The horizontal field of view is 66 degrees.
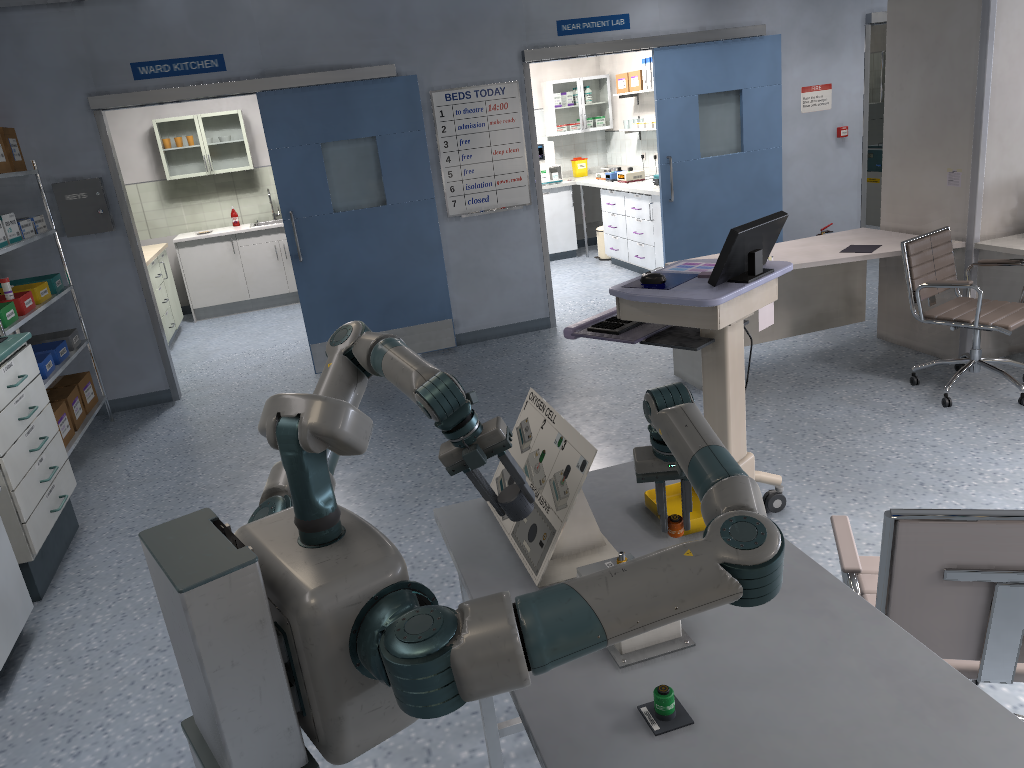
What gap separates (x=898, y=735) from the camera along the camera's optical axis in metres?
1.110

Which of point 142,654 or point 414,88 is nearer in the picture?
point 142,654

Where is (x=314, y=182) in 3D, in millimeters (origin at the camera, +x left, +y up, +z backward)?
(1438, 1467, -5740)

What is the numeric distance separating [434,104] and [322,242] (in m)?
1.322

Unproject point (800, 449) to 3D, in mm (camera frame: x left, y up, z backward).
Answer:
(-1432, -325, -3915)

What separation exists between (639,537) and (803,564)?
0.335 meters

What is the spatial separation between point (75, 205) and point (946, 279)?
18.019 feet

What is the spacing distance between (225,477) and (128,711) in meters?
1.912

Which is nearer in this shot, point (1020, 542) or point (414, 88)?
point (1020, 542)

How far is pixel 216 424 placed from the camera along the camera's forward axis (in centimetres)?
532.7

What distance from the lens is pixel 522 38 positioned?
19.426ft

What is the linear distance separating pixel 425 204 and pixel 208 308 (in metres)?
3.809

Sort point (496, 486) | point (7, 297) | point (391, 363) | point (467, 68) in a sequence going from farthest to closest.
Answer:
point (467, 68) → point (7, 297) → point (496, 486) → point (391, 363)

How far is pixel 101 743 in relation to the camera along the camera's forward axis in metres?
2.522

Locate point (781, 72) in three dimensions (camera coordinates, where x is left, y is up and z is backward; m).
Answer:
(-2.226, 2.573, -6.513)

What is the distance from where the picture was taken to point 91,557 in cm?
373.0

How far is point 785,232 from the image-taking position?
23.013 feet

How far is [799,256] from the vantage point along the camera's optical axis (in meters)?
4.667

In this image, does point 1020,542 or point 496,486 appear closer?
point 1020,542

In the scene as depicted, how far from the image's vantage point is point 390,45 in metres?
5.680

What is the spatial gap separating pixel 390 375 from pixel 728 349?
73.21 inches

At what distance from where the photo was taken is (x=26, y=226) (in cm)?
475.8

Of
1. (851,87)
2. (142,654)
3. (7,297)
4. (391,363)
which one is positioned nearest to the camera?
(391,363)
